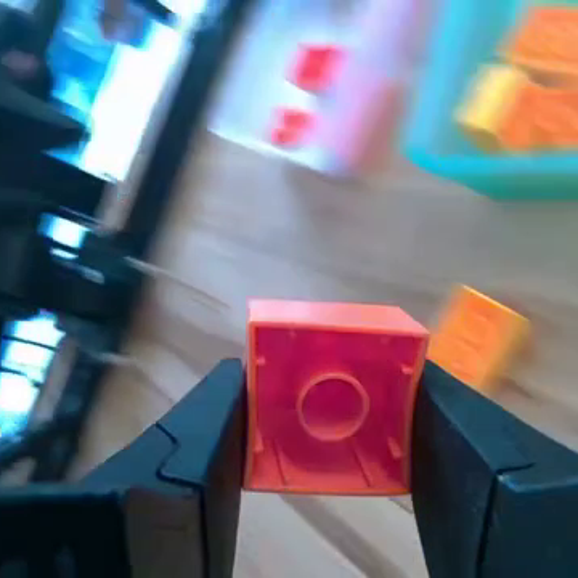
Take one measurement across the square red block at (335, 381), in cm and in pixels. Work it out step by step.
True span: about 3.4 cm
Edges: (332, 493), (338, 304)
Apparent span = sqrt((338 - 332)^2 + (493 - 304)^2) = 189 px
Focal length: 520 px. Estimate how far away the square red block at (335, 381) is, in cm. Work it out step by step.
Depth = focal length * true span / apparent span = 520 * 3.4 / 189 = 9.4 cm
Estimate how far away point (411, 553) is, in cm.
27.5
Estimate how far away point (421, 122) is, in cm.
27.4
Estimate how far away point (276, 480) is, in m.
0.093
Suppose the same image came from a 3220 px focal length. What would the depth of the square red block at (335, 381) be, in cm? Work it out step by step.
Depth = focal length * true span / apparent span = 3220 * 3.4 / 189 = 57.9 cm
